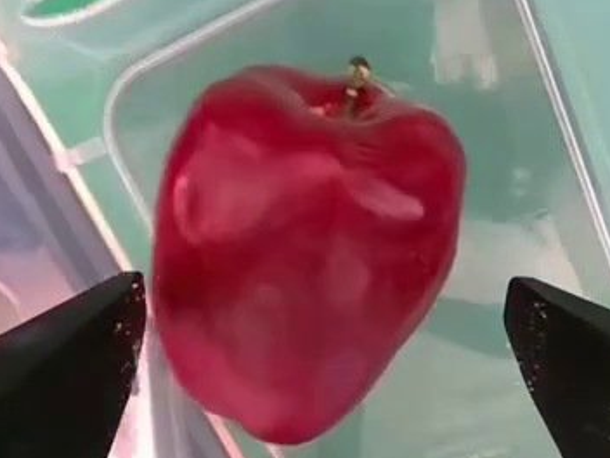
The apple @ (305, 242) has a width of 56 mm.
